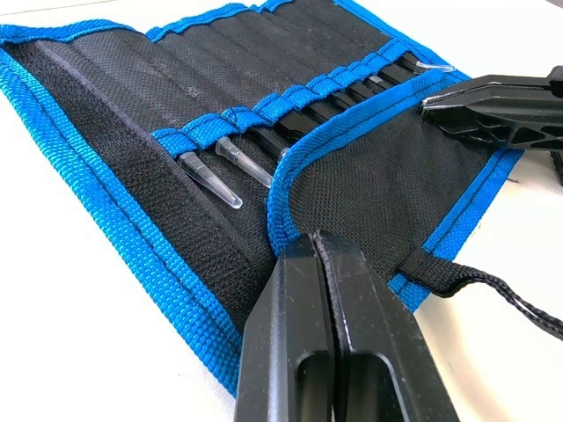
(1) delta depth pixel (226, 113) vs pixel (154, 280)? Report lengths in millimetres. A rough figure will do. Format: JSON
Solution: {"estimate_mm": 44}
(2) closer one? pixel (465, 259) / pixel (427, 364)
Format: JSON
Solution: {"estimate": "pixel (427, 364)"}
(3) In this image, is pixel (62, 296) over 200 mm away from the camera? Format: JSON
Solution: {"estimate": false}
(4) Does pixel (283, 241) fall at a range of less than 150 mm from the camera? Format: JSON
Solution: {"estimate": true}
